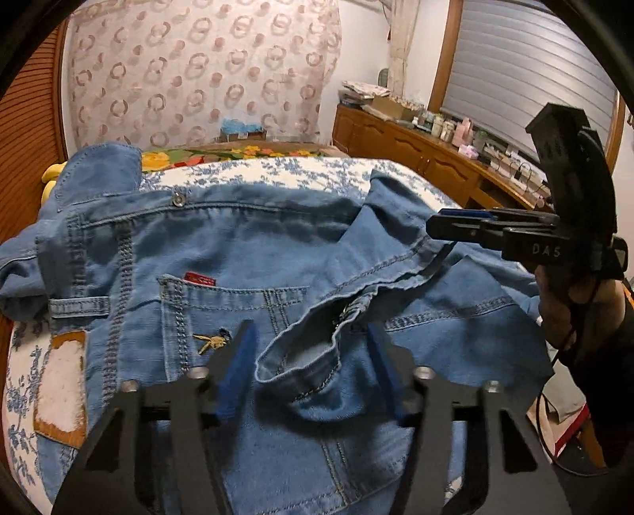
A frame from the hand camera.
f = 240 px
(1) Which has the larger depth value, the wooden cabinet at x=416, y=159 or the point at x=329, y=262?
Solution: The wooden cabinet at x=416, y=159
